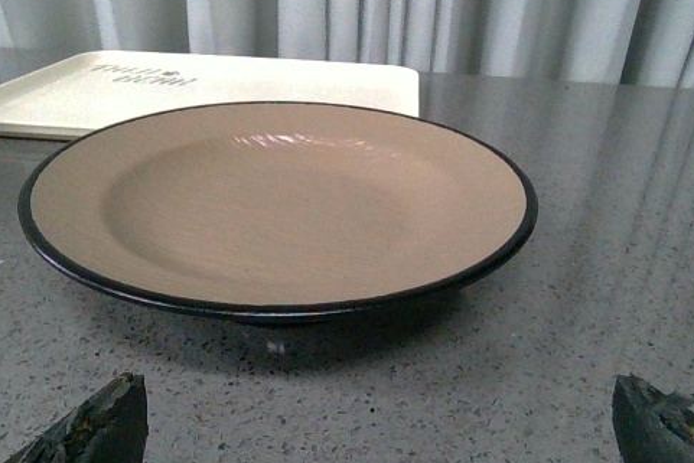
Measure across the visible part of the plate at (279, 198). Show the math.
True span: about 20.0 cm
Edges: (19, 213), (537, 213)
Span in the image = 537 - 19 = 518 px
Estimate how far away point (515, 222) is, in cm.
22.2
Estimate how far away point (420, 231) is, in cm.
26.6
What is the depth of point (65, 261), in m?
0.188
